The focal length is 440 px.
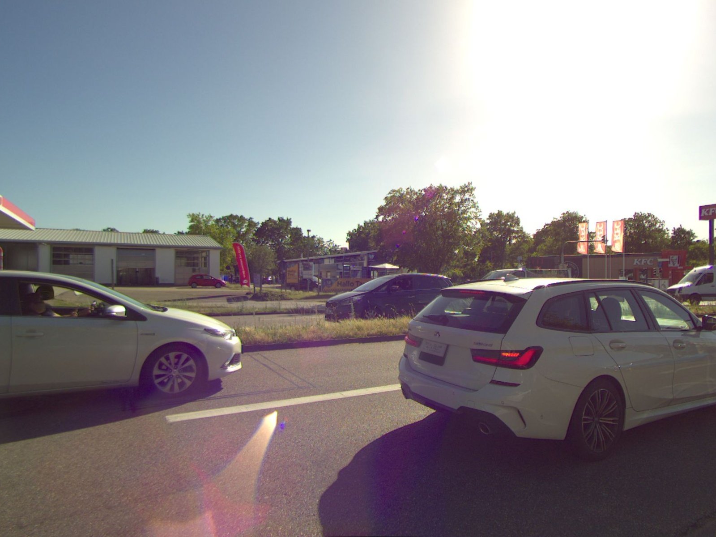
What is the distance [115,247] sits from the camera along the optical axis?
51.0 metres

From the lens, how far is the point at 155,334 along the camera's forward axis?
5.22 meters

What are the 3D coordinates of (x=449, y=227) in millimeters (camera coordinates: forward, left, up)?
(33133, -7023, 2999)

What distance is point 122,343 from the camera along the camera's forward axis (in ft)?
16.8

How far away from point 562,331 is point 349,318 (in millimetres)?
7214

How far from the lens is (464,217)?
31552 mm

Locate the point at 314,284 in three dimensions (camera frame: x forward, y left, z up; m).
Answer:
(37.79, 3.67, -1.35)

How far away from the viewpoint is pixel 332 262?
52860 mm

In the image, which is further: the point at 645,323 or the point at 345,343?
the point at 345,343

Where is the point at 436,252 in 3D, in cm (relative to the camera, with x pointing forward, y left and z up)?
(3155, -568, 113)

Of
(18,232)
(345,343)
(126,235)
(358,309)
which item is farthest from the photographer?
(126,235)

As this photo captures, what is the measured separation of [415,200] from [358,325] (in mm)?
26381

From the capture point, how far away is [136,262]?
51.9 metres

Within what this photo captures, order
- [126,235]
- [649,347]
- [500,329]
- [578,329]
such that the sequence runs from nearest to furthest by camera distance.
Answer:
1. [500,329]
2. [578,329]
3. [649,347]
4. [126,235]

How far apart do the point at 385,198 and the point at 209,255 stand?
3027 centimetres

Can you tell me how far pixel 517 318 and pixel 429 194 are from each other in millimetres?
29265

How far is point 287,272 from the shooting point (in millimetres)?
35814

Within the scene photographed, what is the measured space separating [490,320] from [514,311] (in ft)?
0.71

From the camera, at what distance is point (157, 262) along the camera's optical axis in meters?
52.7

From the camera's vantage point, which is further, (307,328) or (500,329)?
(307,328)

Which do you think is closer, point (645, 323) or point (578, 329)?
point (578, 329)

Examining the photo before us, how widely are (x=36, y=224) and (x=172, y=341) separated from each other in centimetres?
6272

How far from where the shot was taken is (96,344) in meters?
4.89
